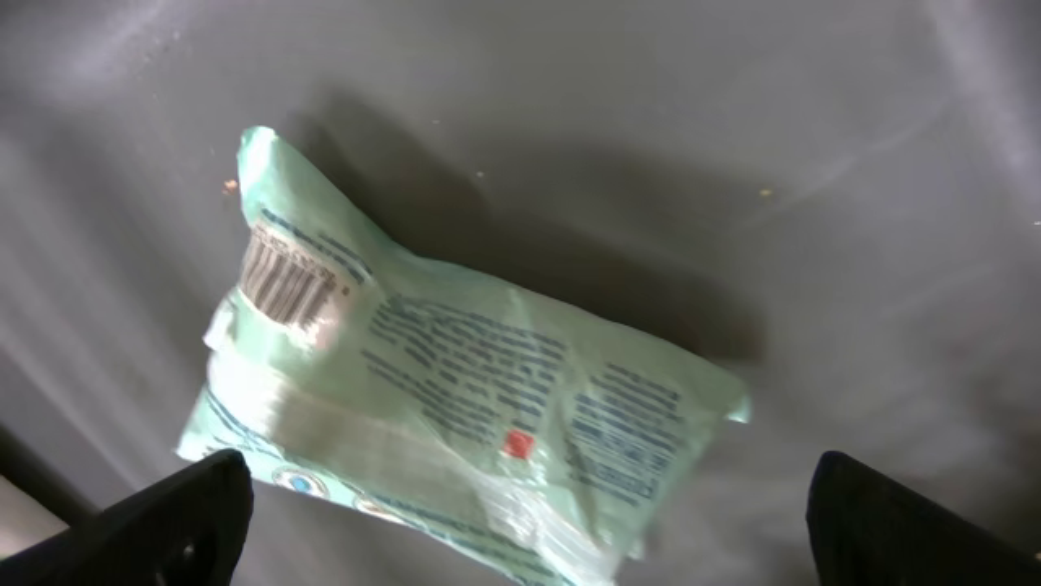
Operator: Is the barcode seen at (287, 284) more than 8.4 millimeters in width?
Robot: yes
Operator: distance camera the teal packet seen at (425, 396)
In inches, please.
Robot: It's about 4.5 inches away.
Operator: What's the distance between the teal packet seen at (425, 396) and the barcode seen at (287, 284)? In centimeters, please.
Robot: I'd say 3.7 centimeters.
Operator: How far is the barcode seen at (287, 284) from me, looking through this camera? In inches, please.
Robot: Maybe 4.3 inches.
